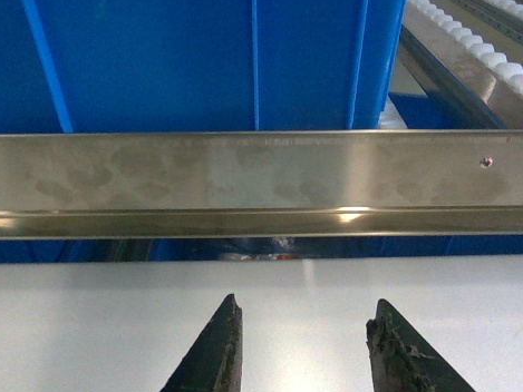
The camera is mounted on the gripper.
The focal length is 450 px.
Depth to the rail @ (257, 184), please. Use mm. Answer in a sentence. The rail @ (257, 184) has a depth from the camera of 330 millimeters.
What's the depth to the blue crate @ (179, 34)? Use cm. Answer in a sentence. The camera is separated from the blue crate @ (179, 34) by 27.7 centimeters.
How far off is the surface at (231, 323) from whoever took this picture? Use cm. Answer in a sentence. The camera is separated from the surface at (231, 323) by 8.5 centimeters.
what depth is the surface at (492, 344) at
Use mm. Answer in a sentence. Relative to the camera, the surface at (492, 344) sits at a depth of 381 millimeters.
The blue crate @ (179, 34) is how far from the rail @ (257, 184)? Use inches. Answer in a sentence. distance from the rail @ (257, 184) to the blue crate @ (179, 34) is roughly 4.6 inches
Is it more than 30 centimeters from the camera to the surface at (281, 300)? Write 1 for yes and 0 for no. 1
